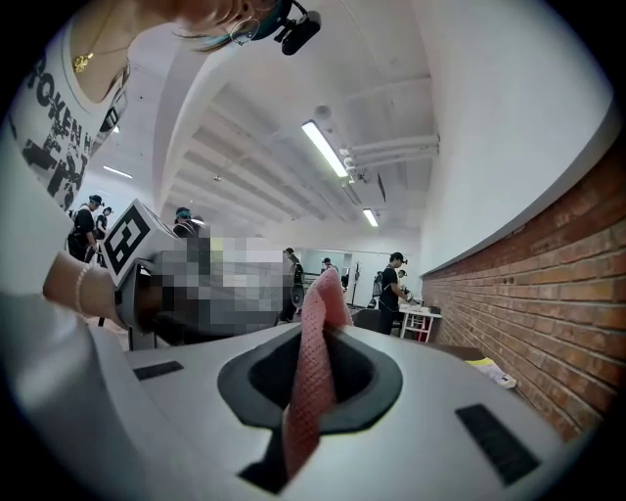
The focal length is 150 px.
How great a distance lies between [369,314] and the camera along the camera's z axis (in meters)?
1.531

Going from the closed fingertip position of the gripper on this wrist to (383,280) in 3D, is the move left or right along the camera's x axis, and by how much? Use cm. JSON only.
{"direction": "right", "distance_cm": 103.0}

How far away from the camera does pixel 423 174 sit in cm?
239.4

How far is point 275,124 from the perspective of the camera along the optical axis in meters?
2.064

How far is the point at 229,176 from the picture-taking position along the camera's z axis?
11.918ft

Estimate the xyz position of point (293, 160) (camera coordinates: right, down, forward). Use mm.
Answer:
(-498, -2006, 3069)

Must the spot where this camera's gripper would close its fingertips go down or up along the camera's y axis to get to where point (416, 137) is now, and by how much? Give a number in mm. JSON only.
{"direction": "up", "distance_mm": 1427}

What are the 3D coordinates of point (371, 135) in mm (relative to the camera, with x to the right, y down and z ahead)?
(902, -1829, 1955)

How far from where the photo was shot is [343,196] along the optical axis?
4.396 metres

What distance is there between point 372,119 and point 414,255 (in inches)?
178.85

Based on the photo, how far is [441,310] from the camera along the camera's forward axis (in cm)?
166.4

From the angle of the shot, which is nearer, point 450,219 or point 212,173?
point 450,219

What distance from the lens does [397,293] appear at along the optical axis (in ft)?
6.284

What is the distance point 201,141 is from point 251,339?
4.212m

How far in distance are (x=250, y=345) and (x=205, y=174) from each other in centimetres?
510.5

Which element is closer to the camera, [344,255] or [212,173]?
[212,173]

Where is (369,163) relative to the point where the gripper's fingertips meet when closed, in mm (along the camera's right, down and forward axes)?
(814, -1322, 1855)

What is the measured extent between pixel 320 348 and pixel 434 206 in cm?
301.0

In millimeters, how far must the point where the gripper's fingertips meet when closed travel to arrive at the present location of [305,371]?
39

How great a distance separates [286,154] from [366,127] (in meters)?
1.767

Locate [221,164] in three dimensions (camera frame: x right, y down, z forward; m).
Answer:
(-2.517, -2.229, 3.224)

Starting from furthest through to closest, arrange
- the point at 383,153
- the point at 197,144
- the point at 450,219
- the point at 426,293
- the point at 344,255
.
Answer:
1. the point at 344,255
2. the point at 426,293
3. the point at 197,144
4. the point at 383,153
5. the point at 450,219

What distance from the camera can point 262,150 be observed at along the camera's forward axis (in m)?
2.766

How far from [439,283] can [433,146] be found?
2.130 metres

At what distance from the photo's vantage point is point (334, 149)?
194.9 centimetres

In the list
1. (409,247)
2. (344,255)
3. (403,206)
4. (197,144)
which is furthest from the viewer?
(344,255)

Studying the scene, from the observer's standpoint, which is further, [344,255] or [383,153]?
[344,255]
